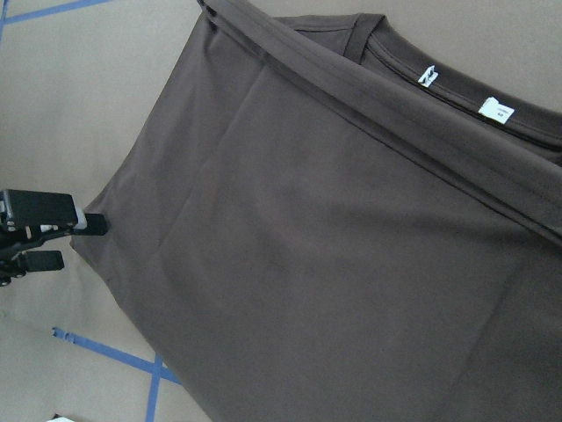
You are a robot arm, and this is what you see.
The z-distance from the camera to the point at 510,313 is 26.1 cm.
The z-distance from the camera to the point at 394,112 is 30.5 cm.
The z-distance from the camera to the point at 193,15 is 41.7 cm.
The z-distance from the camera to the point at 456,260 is 28.0 cm.
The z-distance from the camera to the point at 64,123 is 49.0 cm.
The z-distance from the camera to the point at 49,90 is 51.2 cm.
